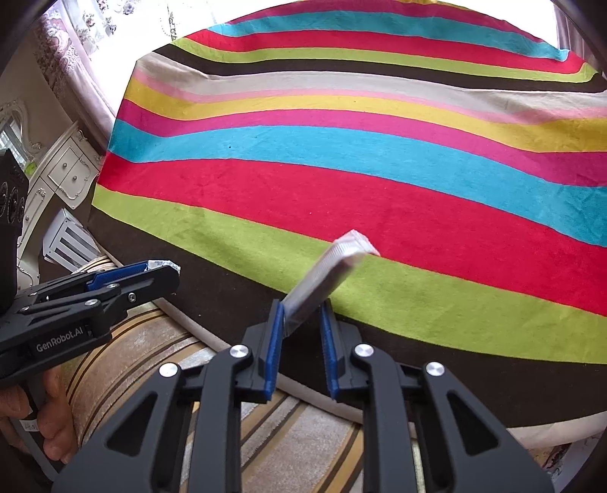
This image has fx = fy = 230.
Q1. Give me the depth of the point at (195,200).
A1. 8.5 inches

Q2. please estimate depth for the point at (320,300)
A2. 4.4 inches

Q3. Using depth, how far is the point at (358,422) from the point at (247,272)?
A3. 4.7 inches

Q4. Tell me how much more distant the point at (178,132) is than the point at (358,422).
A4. 9.2 inches

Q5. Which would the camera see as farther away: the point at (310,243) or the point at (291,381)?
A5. the point at (310,243)

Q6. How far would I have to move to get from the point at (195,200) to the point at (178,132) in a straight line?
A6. 8.9 inches

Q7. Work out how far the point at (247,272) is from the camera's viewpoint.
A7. 6.3 inches

